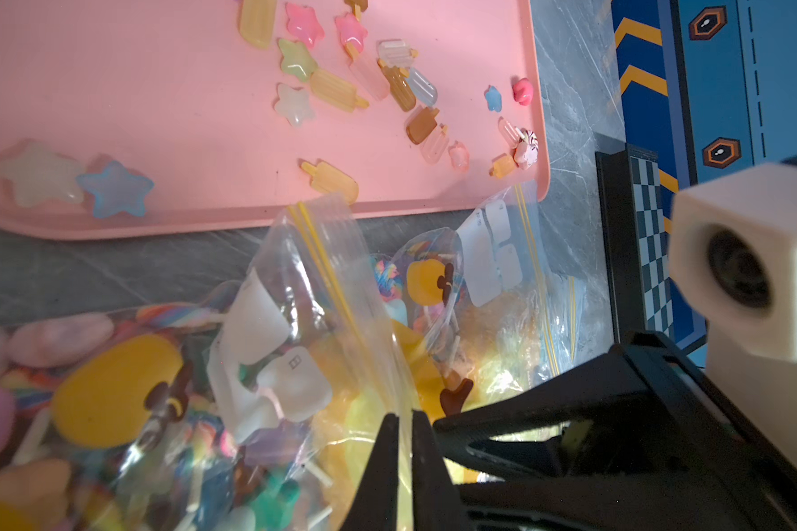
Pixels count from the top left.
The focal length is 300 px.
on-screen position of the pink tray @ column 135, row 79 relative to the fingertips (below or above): above
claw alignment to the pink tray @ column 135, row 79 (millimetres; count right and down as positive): -113, -94
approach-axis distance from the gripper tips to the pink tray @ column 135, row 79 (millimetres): 80
